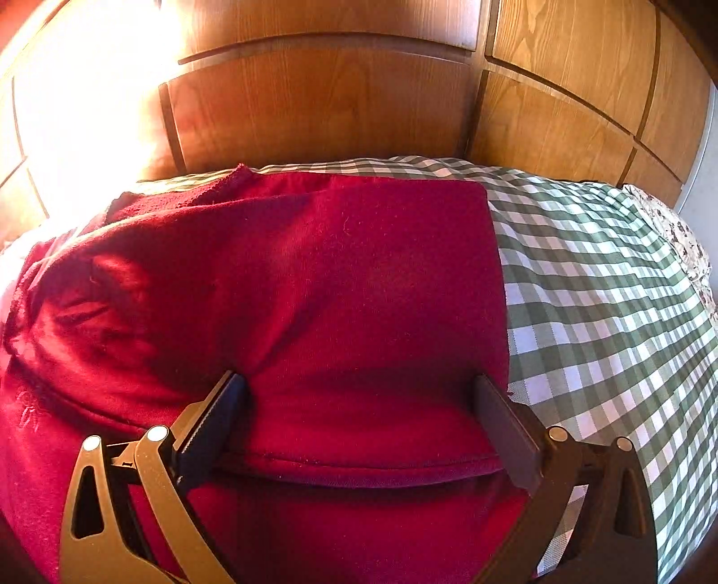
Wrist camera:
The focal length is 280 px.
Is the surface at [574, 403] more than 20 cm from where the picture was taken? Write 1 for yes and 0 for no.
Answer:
0
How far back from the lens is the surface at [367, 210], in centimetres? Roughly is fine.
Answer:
13 cm
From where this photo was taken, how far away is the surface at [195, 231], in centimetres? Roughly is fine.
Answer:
12 cm
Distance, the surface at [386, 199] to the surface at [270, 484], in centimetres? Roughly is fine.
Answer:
14 cm
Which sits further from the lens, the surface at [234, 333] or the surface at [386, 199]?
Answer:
The surface at [386, 199]
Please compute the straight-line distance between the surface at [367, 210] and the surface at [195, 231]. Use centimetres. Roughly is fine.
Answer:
9 cm
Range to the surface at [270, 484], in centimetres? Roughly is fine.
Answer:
8 cm
